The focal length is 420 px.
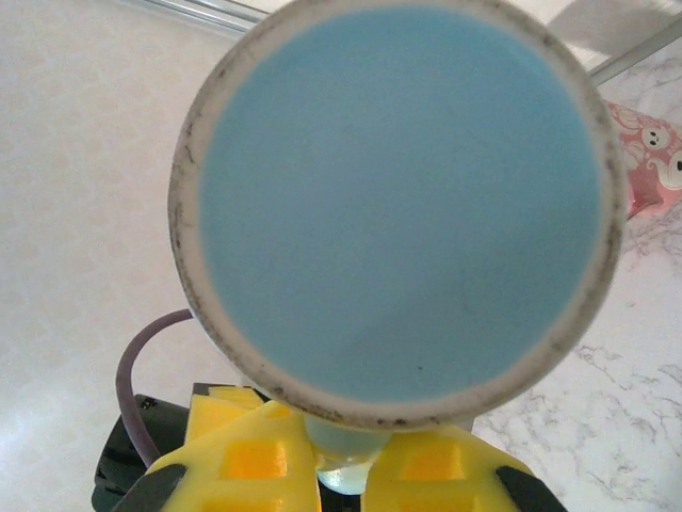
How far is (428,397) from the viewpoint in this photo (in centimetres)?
5.3

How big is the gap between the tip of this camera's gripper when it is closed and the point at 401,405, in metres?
0.044

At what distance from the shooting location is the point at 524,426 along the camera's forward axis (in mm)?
507

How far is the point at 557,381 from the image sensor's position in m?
0.471

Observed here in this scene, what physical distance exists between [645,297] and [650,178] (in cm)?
10.9

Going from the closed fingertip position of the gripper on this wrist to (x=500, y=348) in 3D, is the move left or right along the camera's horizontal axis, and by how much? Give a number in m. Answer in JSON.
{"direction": "right", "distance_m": 0.020}

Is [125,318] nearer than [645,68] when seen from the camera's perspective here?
No

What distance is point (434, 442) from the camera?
0.231ft

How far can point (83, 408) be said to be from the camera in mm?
578

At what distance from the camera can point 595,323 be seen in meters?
0.438

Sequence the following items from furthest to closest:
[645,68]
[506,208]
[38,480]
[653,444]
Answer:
[38,480], [645,68], [653,444], [506,208]

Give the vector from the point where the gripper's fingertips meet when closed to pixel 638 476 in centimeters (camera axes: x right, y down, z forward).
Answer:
(24.9, 14.6, 25.6)

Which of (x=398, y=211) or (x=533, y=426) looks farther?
(x=533, y=426)

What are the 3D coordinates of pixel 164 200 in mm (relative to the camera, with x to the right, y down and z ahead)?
(-257, -87, 610)

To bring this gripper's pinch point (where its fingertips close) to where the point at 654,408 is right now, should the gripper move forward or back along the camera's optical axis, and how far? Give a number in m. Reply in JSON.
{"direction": "forward", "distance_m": 0.256}

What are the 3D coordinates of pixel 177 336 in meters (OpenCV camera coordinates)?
(-0.234, 0.110, 0.598)

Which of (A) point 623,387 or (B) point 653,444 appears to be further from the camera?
(A) point 623,387

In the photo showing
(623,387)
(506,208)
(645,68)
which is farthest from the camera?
(645,68)

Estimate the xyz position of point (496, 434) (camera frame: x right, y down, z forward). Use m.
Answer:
(0.208, 0.234, 0.558)

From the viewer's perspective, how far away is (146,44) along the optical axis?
616 millimetres

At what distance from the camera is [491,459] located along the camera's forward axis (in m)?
0.065

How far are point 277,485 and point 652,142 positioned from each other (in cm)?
42.7

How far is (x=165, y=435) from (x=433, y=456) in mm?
228

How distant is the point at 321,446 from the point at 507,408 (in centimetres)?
55.4

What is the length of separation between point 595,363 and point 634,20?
15.08 inches

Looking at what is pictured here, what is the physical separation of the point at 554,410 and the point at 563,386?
29mm

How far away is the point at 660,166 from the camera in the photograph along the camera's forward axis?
0.358 meters
